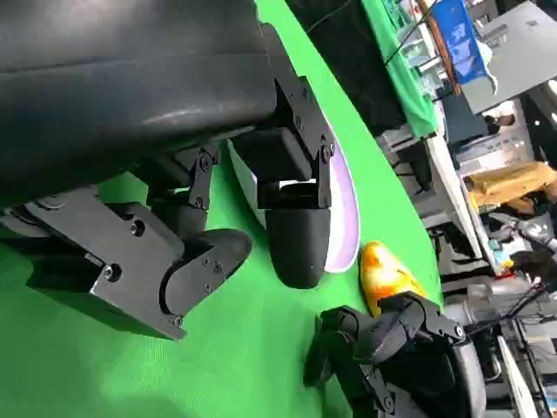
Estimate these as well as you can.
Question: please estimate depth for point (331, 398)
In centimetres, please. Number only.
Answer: 24.8

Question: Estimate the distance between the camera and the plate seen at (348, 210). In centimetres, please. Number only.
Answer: 36.7

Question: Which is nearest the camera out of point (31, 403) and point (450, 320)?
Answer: point (31, 403)

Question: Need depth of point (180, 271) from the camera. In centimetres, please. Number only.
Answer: 9.2

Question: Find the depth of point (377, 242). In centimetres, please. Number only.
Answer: 39.4

